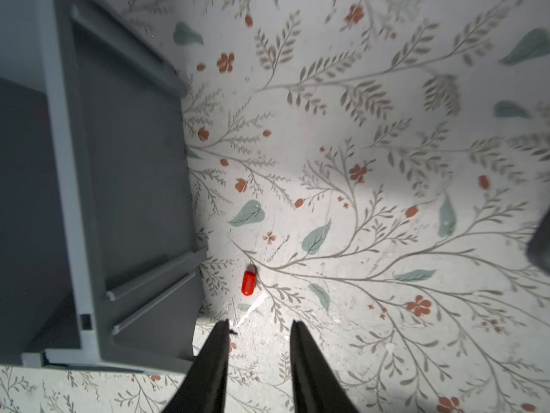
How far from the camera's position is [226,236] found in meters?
0.205

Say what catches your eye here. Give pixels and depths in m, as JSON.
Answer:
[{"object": "sleeve", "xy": [248, 282], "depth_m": 0.198}, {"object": "desk", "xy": [406, 107], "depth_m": 0.179}]

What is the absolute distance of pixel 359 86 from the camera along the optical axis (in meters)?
0.183

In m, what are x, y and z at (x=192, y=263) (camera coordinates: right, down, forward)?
(-0.065, 0.041, 0.178)

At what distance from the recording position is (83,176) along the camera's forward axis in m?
0.100

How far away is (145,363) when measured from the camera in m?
0.126

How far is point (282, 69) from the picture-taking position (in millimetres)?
190

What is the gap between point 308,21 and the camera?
185mm

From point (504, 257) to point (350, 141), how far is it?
0.132m

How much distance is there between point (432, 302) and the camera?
0.600ft

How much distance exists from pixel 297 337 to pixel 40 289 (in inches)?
9.37

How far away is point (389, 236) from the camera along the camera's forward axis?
0.185m

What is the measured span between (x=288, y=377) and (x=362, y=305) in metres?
0.087

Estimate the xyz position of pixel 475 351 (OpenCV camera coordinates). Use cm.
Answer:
(14.7, 9.9, 18.0)

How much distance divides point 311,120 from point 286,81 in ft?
0.122

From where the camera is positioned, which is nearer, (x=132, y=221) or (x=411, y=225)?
(x=132, y=221)

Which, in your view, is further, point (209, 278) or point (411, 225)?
point (209, 278)

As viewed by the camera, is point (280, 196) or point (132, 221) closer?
point (132, 221)
